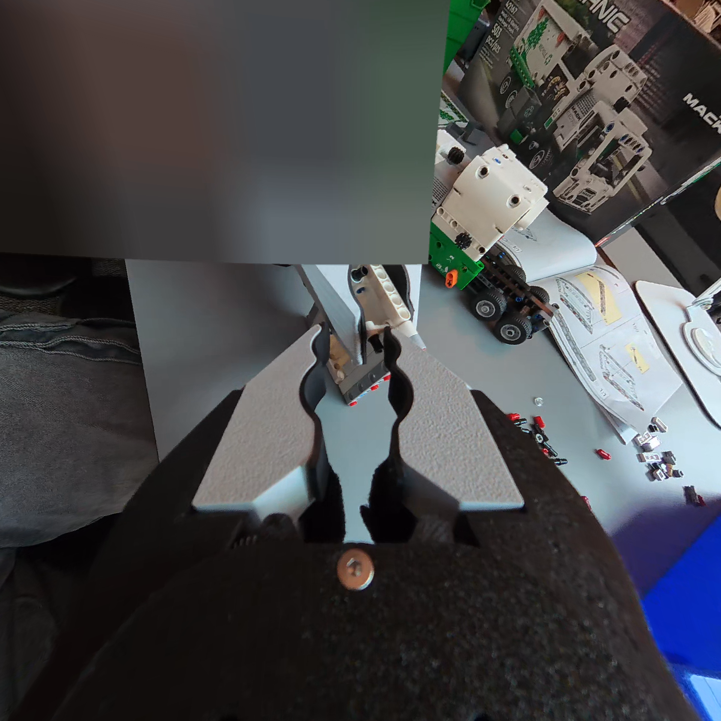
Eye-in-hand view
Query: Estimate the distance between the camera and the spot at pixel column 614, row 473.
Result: 27.5 cm
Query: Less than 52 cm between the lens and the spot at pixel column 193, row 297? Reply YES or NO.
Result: YES
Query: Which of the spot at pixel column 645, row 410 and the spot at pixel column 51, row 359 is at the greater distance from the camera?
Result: the spot at pixel column 645, row 410
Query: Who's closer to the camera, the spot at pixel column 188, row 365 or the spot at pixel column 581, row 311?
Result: the spot at pixel column 188, row 365
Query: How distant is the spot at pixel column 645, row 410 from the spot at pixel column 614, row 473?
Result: 10.5 cm
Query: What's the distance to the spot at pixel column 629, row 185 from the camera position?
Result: 37.4 cm
